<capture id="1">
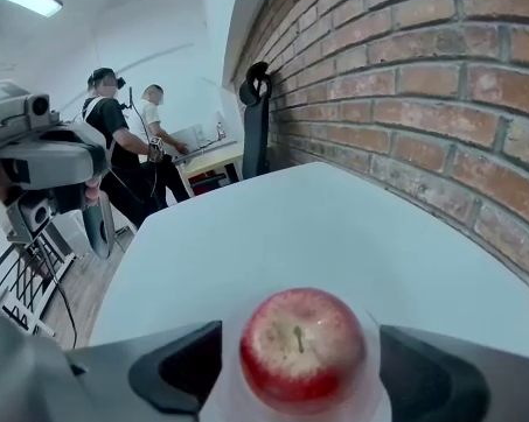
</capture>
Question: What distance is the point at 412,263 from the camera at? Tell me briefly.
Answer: The depth is 17 centimetres.

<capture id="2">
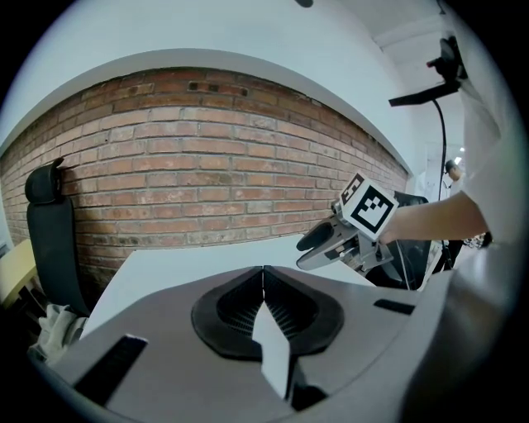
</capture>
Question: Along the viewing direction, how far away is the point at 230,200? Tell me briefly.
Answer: I'd say 48 centimetres.

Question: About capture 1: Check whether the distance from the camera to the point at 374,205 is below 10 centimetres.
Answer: no

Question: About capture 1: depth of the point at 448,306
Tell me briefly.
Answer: Maybe 10 centimetres.

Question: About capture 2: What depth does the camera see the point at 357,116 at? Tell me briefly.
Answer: Looks like 50 centimetres.

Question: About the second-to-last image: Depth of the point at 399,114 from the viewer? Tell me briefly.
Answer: Around 25 centimetres.

